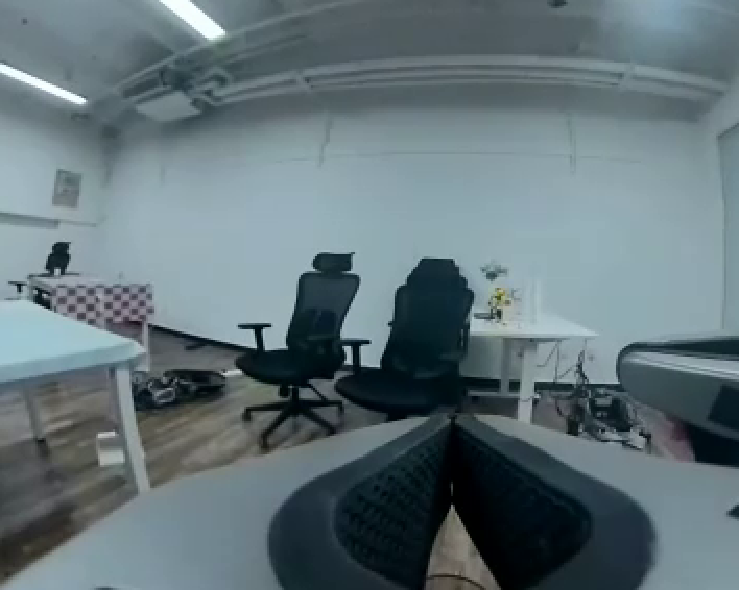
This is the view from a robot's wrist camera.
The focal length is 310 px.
### Is the surface at <249, 267> in excess of 700 centimetres from the lens?
(A) No (B) Yes
A

### how far apart the surface at <249, 267> and the surface at <322, 278>
(A) 156 centimetres (B) 104 centimetres
A

### Range to the surface at <293, 155>?
(A) 490 centimetres (B) 217 centimetres (C) 326 centimetres
C

### the camera and the surface at <558, 261> less than 100 centimetres apart?
(A) No (B) Yes
A

### What is the distance between the camera and the surface at <393, 197>?
(A) 287 centimetres (B) 138 centimetres
A

### Tell me the distance from the viewpoint to the surface at <506, 205>.
(A) 912 centimetres (B) 249 centimetres (C) 476 centimetres
B

### Distance of the surface at <243, 136> from the lens?
(A) 352 centimetres (B) 240 centimetres
A

### Need depth of the surface at <322, 278> from the camera.
(A) 378 centimetres (B) 230 centimetres (C) 140 centimetres
B

